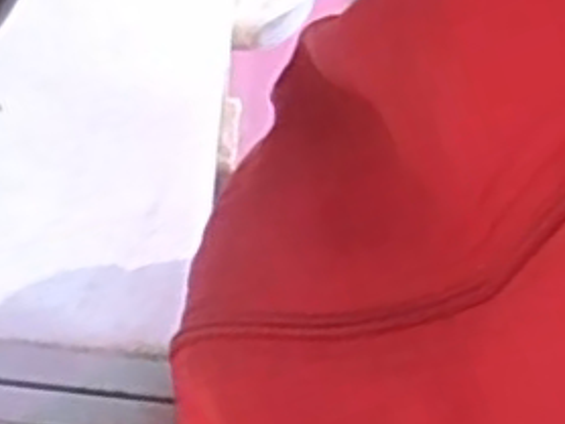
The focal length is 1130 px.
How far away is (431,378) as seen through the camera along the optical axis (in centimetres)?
25.0

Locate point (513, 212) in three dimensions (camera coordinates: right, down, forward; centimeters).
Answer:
(4.4, 0.0, 22.4)

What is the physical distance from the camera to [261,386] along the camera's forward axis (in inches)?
11.16

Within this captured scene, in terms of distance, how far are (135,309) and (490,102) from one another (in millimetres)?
384

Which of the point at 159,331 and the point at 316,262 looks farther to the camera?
the point at 159,331

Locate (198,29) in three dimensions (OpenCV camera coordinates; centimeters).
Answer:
(-5.6, -12.1, 75.1)

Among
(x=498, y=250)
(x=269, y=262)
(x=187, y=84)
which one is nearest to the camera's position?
(x=498, y=250)

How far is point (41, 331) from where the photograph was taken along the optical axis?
562mm

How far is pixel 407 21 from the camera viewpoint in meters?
0.248

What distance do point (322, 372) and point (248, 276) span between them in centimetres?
4.9

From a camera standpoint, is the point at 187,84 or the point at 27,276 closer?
the point at 27,276

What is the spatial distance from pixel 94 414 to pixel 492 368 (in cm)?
33.7

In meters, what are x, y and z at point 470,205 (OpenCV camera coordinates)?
(0.039, -0.001, 0.240)

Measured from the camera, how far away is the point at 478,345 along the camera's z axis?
0.239m

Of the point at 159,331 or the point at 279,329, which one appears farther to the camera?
the point at 159,331

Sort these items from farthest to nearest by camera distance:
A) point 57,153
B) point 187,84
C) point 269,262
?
point 187,84, point 57,153, point 269,262

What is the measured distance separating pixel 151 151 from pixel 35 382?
0.164m

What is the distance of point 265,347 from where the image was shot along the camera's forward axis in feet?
0.959

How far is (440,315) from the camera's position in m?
0.257

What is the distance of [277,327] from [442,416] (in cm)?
6.5

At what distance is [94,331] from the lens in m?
0.567

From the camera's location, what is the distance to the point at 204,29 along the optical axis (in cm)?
75.1

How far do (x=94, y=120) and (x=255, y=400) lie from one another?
39.0 cm
